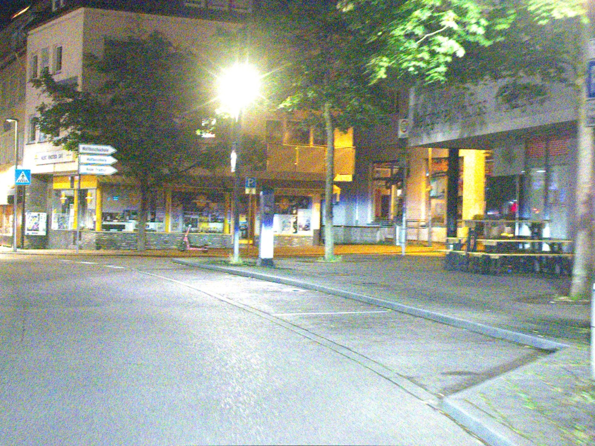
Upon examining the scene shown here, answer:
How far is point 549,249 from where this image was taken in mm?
27961

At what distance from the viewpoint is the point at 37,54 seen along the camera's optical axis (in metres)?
58.6

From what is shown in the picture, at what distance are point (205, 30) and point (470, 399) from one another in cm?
4457

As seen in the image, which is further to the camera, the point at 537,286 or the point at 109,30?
the point at 109,30

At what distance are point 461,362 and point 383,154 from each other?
53.1 m

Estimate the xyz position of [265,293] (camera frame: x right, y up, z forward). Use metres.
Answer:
(-0.56, -1.24, 22.49)

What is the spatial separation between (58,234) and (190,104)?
13392mm

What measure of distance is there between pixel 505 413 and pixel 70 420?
3098 millimetres

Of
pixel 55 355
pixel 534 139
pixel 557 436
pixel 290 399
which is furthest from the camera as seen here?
pixel 534 139

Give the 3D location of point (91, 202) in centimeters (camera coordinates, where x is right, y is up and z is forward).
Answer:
(-889, 90, 5498)

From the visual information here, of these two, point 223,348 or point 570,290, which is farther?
point 570,290

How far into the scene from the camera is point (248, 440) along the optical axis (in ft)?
28.0

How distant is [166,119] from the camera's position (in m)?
45.1

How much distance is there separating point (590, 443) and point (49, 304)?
43.4 feet

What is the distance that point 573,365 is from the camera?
11423 mm

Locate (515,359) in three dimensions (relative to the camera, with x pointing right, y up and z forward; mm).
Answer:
(2162, -1348, 12668)

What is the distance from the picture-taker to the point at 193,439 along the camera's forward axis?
852cm

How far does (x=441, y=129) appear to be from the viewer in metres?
33.7

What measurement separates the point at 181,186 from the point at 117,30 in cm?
673

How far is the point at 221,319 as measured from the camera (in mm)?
17329

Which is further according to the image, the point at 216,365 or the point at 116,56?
the point at 116,56

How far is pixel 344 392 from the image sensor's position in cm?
1056

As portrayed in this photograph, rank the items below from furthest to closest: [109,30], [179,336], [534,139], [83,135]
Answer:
[109,30], [83,135], [534,139], [179,336]
